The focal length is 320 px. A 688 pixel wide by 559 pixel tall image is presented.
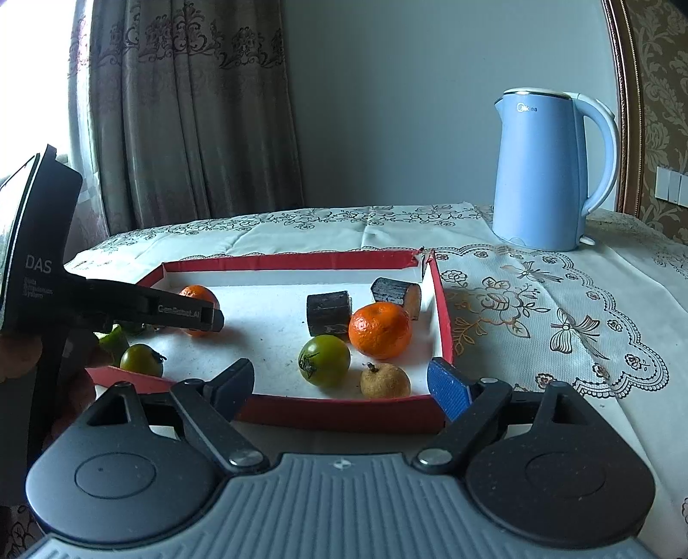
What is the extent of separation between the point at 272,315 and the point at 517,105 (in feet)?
1.36

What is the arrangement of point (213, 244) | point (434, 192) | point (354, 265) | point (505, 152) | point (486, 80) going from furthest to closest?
1. point (434, 192)
2. point (486, 80)
3. point (213, 244)
4. point (505, 152)
5. point (354, 265)

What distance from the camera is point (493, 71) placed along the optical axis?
78.9cm

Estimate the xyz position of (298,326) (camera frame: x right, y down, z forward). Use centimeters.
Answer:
(-3.6, 3.4, 27.4)

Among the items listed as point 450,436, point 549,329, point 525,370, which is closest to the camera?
point 450,436

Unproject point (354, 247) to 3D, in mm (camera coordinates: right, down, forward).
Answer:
(19, -53, 435)

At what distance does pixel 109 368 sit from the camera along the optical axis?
0.595 ft

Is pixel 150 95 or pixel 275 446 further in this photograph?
pixel 150 95

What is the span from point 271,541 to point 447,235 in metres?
0.46

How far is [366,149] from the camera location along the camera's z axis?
1139 mm

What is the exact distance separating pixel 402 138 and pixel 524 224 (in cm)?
80.2

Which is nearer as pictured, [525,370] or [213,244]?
[525,370]

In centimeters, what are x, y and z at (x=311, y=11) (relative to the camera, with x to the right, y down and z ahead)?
(-12.2, -113.0, 96.2)

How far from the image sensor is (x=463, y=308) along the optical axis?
279mm

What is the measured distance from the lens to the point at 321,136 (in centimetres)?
119.9

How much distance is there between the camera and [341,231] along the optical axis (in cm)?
49.4

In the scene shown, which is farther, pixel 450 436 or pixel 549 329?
pixel 549 329

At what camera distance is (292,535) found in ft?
0.12

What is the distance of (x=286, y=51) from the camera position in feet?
3.59

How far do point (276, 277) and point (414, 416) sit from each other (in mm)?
225

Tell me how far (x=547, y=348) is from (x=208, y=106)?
109.0cm

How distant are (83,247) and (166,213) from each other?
0.978 feet

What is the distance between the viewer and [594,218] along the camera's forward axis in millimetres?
501
